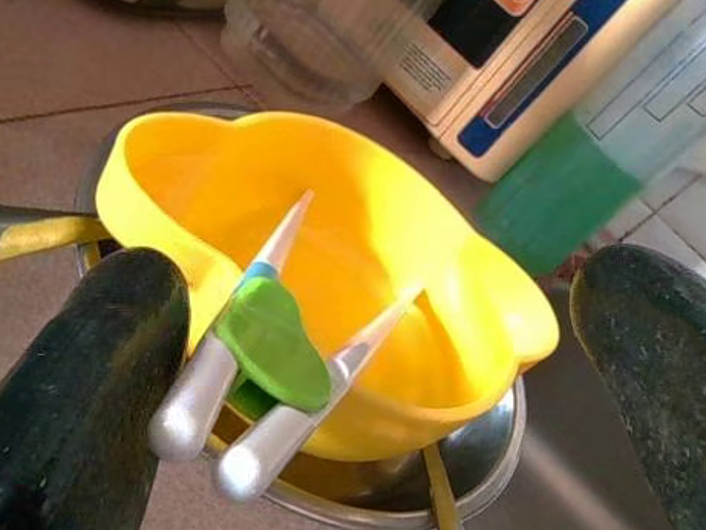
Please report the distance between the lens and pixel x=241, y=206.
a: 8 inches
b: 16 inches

a

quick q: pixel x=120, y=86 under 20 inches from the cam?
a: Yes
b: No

a

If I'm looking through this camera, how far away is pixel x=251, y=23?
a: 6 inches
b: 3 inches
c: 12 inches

c

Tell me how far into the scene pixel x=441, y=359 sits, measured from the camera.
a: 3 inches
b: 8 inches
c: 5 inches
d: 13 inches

b

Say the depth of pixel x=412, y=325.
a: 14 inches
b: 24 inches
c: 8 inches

c

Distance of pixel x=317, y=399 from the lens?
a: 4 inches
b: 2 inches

a

